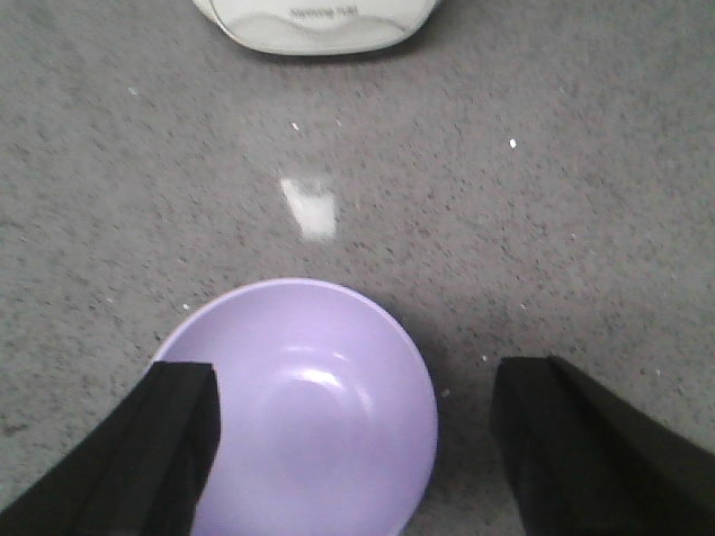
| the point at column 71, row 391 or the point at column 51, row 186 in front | the point at column 71, row 391 |
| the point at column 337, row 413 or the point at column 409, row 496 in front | the point at column 409, row 496 |
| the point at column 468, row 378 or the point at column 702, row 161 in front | the point at column 468, row 378 |
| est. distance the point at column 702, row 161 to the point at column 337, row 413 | 30.1 cm |
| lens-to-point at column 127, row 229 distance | 35.1 cm |
